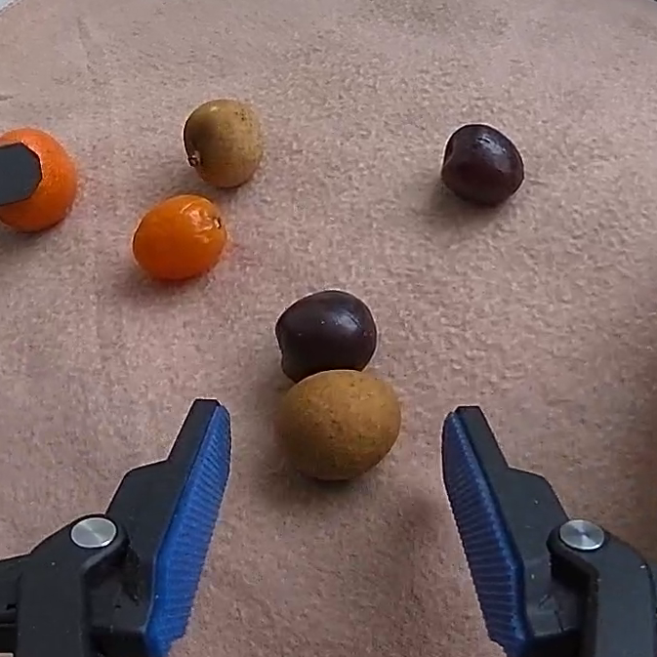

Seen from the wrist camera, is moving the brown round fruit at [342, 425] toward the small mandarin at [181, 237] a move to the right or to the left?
left

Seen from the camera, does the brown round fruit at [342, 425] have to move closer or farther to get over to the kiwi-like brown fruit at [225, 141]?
farther

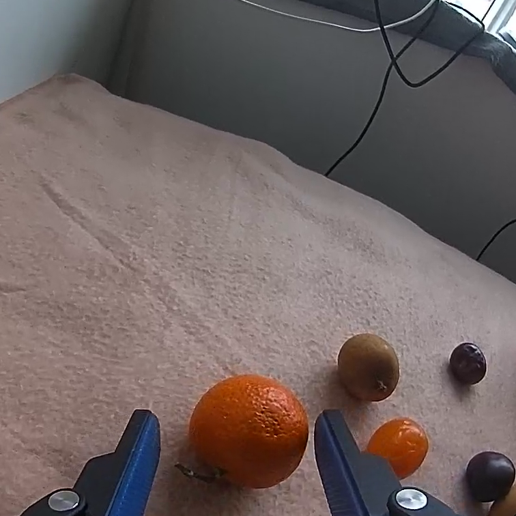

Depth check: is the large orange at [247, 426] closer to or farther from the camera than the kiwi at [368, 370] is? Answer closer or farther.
closer

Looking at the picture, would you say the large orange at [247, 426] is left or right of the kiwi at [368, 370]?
left

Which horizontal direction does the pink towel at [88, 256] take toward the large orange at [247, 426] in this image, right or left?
right

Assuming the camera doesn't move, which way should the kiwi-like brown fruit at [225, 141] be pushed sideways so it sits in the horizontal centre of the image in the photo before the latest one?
right

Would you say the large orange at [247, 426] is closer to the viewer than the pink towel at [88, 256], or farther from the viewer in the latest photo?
closer

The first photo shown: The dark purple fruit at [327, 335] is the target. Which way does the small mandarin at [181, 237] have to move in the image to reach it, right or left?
right

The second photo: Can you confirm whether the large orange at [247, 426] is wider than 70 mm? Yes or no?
no

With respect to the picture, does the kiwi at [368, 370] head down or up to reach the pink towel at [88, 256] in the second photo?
up

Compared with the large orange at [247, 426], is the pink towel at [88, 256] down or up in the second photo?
up

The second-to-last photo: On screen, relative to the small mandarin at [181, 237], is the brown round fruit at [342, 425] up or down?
down

